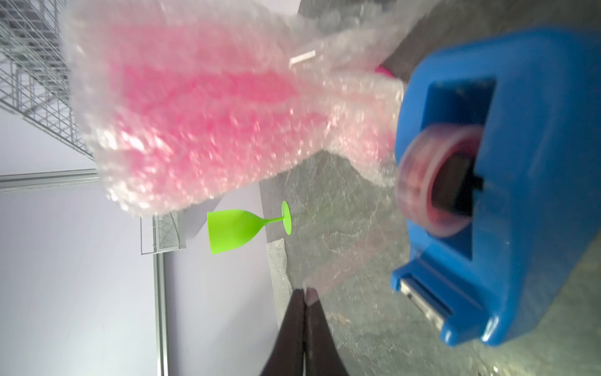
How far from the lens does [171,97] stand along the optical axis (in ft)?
0.263

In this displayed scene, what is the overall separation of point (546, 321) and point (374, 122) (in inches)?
4.60

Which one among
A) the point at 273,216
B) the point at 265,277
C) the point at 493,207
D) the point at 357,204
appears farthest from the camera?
the point at 265,277

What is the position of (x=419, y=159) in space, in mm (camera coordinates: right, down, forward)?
(44, -8, 79)

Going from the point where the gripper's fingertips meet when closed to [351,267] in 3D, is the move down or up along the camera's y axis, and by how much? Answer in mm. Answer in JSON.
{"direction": "down", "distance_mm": 40}

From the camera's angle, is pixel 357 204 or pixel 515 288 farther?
pixel 357 204

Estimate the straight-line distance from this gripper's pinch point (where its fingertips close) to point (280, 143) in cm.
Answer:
7.3

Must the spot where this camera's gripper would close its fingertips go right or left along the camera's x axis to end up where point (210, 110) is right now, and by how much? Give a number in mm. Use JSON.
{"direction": "left", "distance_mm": 38}

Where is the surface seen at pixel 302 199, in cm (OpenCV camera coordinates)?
(0.2, 2.7, 37.7)

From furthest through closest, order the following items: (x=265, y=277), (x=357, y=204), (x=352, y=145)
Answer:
1. (x=265, y=277)
2. (x=357, y=204)
3. (x=352, y=145)

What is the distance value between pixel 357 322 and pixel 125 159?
26.6 cm

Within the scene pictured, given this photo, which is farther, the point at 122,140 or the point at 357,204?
the point at 357,204

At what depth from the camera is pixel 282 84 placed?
0.099 metres

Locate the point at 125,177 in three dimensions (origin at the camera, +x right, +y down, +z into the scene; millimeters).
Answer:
(-70, -2, 84)

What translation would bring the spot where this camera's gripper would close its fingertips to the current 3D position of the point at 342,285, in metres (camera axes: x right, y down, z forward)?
(0.052, 0.072, 0.175)

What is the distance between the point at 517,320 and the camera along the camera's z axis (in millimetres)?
85

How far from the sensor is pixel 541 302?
0.086 meters

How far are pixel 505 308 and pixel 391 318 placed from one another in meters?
0.126

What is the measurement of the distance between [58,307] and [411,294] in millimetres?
1039

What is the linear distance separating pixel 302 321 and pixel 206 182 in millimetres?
71

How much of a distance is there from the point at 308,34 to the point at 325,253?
0.268 metres

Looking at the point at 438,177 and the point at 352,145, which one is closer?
the point at 438,177

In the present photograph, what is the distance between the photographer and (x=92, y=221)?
73.5cm

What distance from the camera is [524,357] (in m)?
0.102

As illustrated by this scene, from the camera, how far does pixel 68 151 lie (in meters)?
0.698

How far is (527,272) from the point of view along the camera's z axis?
0.073m

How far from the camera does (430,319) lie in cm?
9.9
